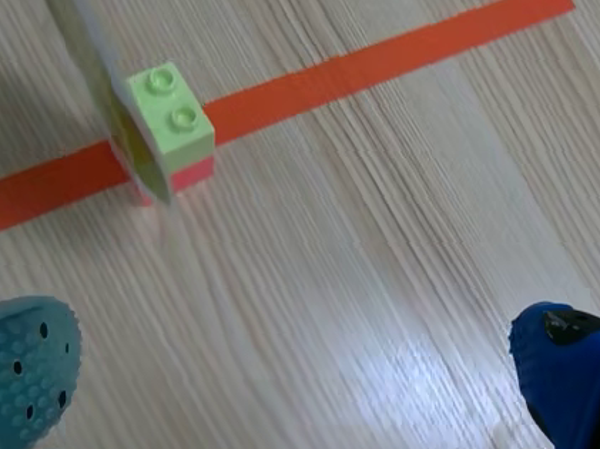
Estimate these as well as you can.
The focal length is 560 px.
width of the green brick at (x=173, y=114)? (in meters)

Maybe 0.019 m.

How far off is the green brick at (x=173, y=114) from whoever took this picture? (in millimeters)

Approximately 187 mm.

